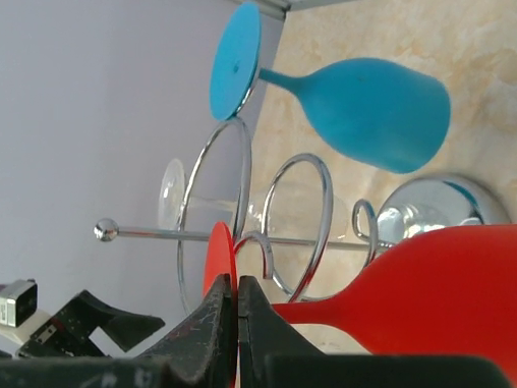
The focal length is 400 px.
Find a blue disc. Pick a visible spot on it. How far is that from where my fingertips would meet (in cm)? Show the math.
Where the fingertips would meet: pixel (239, 275), depth ≈ 14.9 cm
Blue disc: pixel (239, 49), depth ≈ 24.7 cm
Forward = object depth - fingertip depth = 24.7 - 14.9 = 9.8 cm
Right of the fingertips ≈ -0.2 cm
Down from the fingertips ≈ -12.7 cm
Straight-line distance = √(forward² + right² + down²) = √(9.8² + (-0.2)² + (-12.7)²) = 16.0 cm
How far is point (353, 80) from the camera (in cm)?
27.4
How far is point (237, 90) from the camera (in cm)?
24.1
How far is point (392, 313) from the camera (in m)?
0.136
